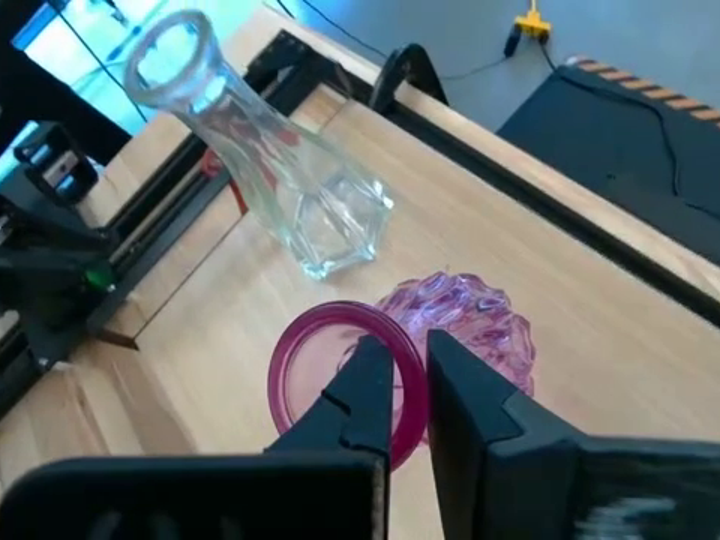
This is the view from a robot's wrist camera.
Work out whether the spot at (540, 83) or the spot at (228, 251) is the more distant one.

the spot at (540, 83)

Quick one: depth of the spot at (327, 92)?

517 mm

Camera distance of the spot at (702, 314)?

310 mm

Let me know the depth of the spot at (558, 45).

1418 mm

Can you measure the spot at (228, 251) to the spot at (702, 314)?

399 mm

How far from the spot at (540, 83) is the spot at (44, 408)?

1403 mm

How much farther off is the spot at (44, 408) than the spot at (495, 234)?

289 mm

The spot at (495, 234) from the spot at (327, 92), distance?

353 mm

